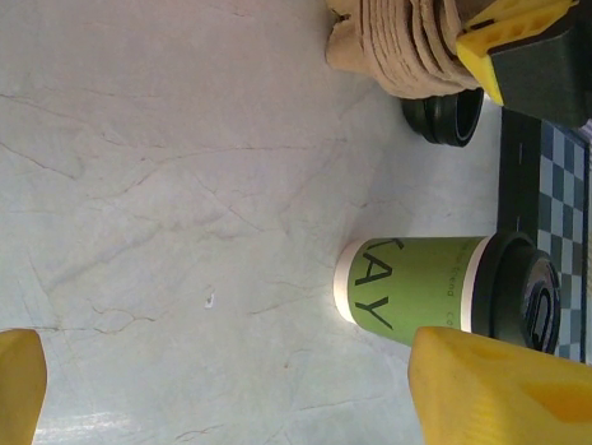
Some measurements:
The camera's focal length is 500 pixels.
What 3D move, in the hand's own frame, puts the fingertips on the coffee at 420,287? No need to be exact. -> You'd move 12 cm right, 12 cm down and 17 cm forward.
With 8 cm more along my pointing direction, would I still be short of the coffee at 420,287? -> Yes
